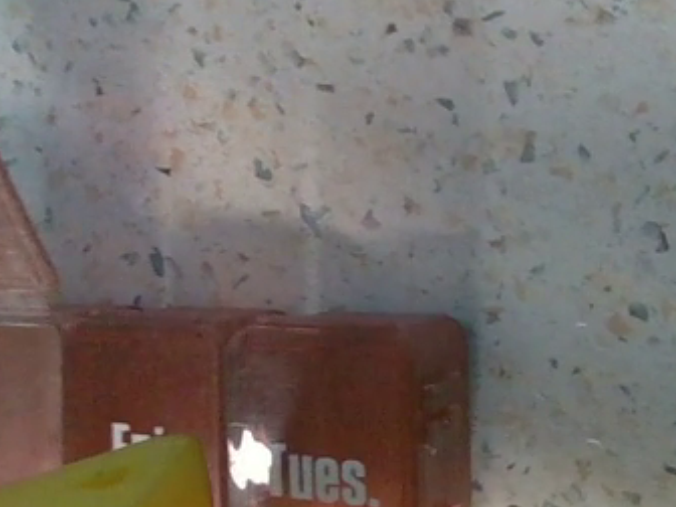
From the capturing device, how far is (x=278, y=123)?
130 mm

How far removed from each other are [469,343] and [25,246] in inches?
2.85

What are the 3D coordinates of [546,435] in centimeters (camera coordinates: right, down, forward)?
(3.0, 2.6, 11.2)

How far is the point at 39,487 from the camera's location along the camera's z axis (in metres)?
0.083

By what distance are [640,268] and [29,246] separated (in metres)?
0.095

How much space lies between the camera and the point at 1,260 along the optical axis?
0.133m

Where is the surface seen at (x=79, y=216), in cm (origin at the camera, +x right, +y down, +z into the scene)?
(-4.7, -0.7, 15.1)

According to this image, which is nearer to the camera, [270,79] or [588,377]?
[588,377]

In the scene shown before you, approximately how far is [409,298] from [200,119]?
0.048 metres

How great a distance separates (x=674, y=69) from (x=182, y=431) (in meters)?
0.084

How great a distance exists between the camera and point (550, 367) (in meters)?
0.111

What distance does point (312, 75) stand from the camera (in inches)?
4.99

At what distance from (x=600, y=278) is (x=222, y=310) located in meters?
0.058

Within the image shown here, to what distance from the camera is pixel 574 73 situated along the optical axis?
0.107 metres

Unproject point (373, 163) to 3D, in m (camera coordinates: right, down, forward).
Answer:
(0.006, -0.014, 0.123)

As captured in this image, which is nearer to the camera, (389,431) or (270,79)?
(389,431)

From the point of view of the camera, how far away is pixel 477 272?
115 millimetres

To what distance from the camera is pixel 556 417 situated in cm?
11.1

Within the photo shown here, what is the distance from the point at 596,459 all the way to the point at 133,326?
0.068 m

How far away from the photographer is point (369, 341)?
102 mm

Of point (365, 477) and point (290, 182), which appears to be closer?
point (365, 477)
